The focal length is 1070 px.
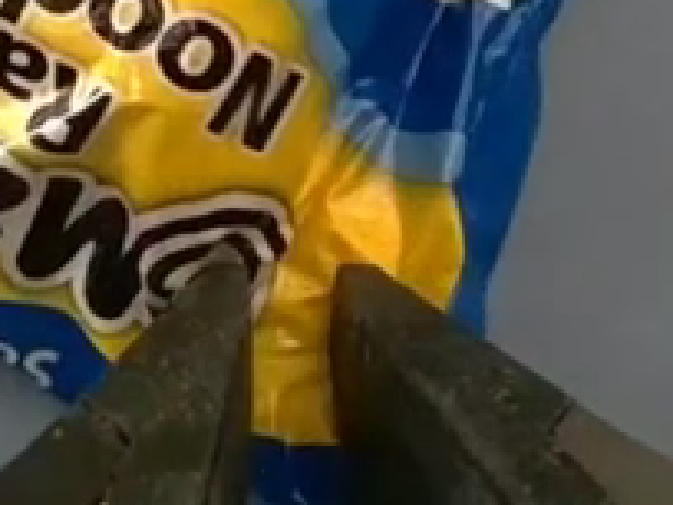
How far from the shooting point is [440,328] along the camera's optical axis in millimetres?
94

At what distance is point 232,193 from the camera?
0.312 feet

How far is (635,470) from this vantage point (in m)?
0.070

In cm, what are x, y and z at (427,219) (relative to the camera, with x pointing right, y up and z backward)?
(0.8, 0.3, -10.1)

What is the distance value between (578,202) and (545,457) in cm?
5.2

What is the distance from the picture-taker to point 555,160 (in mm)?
119

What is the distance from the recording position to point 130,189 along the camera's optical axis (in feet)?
0.307

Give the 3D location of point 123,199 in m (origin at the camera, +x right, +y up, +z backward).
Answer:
(-0.019, 0.005, -0.094)

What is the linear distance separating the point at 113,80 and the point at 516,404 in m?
0.042

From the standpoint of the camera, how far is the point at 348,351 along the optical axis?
9.9 centimetres

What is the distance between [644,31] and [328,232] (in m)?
0.049

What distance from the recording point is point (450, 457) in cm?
7.5

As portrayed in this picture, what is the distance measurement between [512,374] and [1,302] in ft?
0.149

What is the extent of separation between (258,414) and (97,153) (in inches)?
1.10

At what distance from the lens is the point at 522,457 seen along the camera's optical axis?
0.071m

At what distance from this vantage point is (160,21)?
9.0 centimetres

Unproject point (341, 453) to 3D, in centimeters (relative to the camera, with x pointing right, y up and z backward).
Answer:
(0.0, -1.9, -10.4)

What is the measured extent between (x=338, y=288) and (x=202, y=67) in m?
0.026
